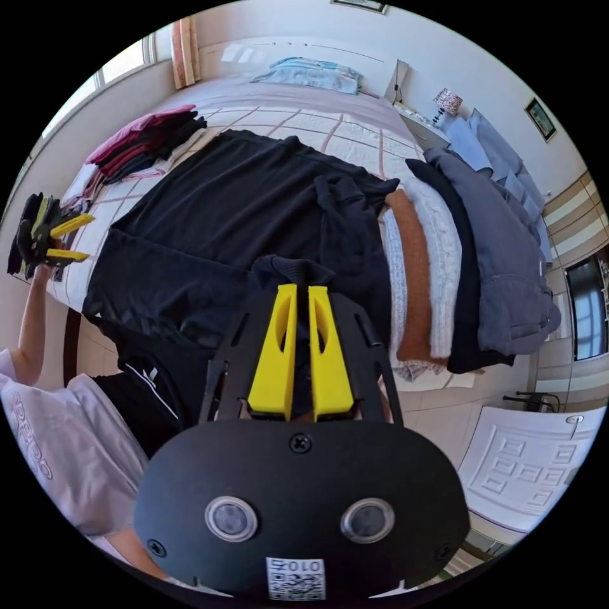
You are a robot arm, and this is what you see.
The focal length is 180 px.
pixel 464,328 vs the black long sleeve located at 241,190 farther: black long sleeve located at 241,190
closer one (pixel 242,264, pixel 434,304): pixel 434,304
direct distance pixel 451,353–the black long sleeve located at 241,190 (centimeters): 58.9
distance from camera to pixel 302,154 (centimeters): 45.5
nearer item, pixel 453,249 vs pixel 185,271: pixel 453,249
